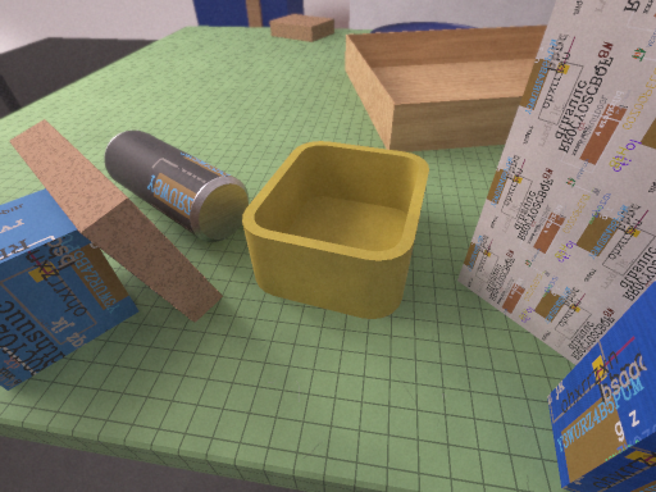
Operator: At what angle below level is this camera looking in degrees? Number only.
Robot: 43
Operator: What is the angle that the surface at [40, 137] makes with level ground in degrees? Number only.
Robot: 16
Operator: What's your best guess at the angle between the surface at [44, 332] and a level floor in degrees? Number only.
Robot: 90
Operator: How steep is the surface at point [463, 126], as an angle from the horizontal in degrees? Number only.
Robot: 90
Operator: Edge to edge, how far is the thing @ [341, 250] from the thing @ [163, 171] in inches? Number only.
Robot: 1
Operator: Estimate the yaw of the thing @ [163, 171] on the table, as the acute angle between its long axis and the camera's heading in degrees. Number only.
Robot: 50
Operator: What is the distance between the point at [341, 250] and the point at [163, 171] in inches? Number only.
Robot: 6
